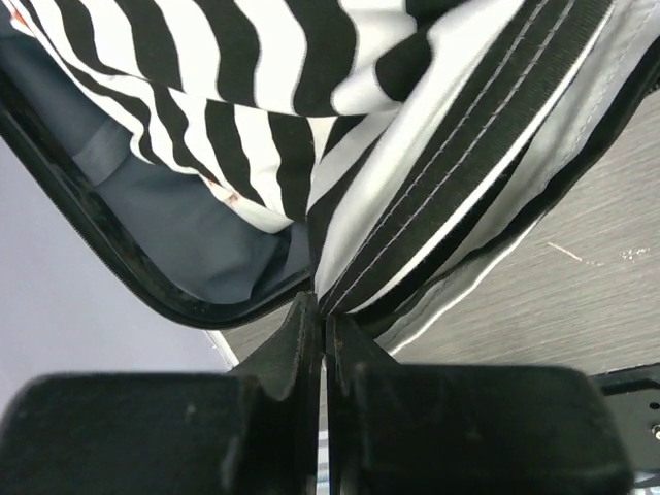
Measure the straight-line distance from the striped cloth at (309, 83) to the spot at (128, 418). Measure in m. Leave out the unit.
=> 0.160
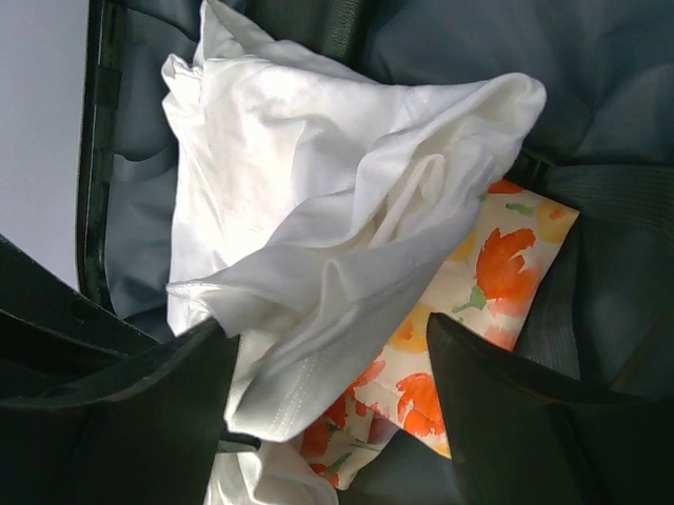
Measure the straight-line distance from the spot at (540, 427) to the spot at (324, 172). Measure in m. Leave out the unit.
=> 0.151
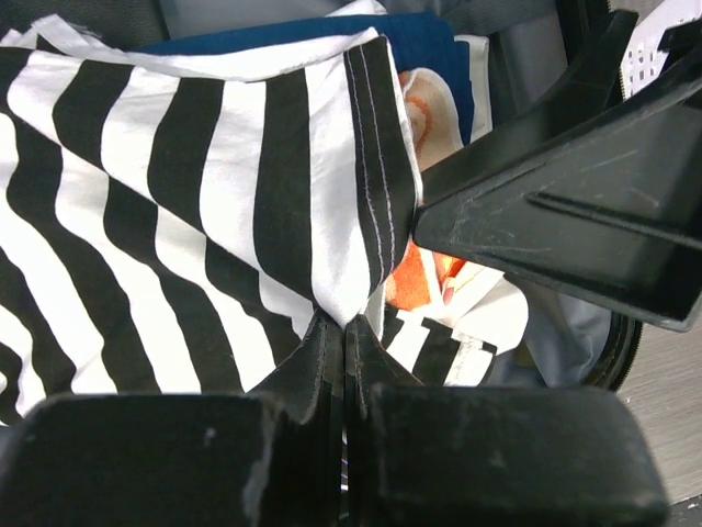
Measure the straight-line distance from the spot at (217, 157) to the striped cloth at (210, 198). Measure in m. Leave out the unit.
=> 0.020
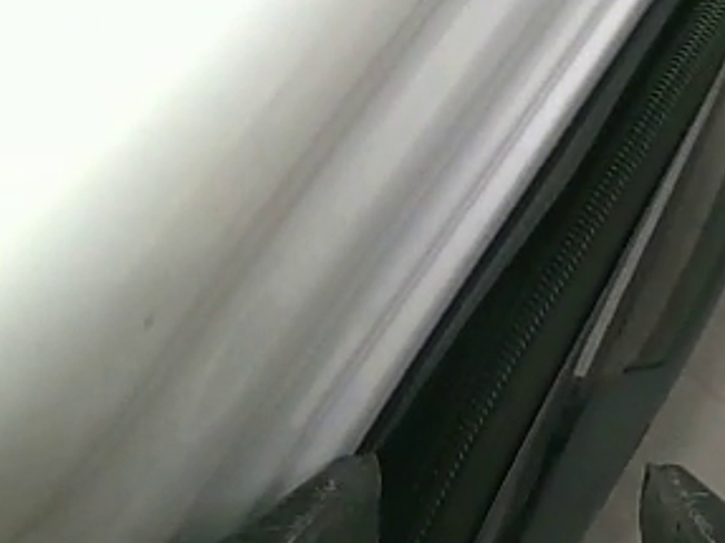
Measure the straight-line distance from the spot at (301, 334) to the spot at (723, 362). Measure in m. Leave out the unit.
=> 0.192
